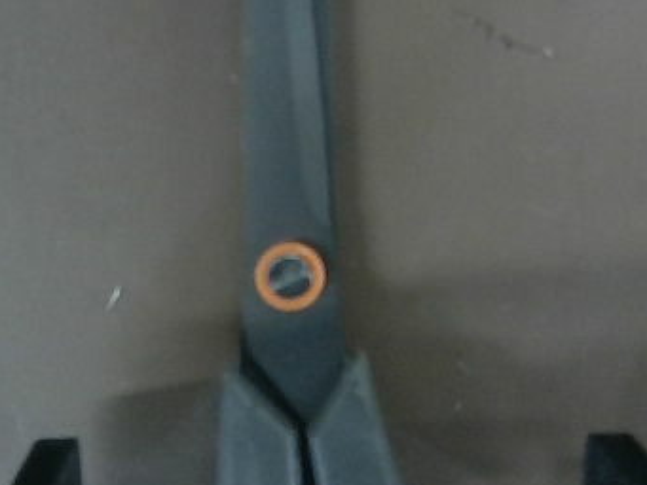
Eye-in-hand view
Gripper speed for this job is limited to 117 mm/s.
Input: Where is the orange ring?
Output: The orange ring is on the scissors, around the pivot.
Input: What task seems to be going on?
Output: The gripper seems to be positioned over a pair of scissors, perhaps to pick it up.
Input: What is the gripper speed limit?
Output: The gripper speed limit is 117 mm/s.
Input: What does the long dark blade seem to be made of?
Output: It seems to be made of metal.
Input: Quick check: how far is pixel [274, 273] from pixel [554, 91]? Roughly is fine.
Output: I get 5cm.
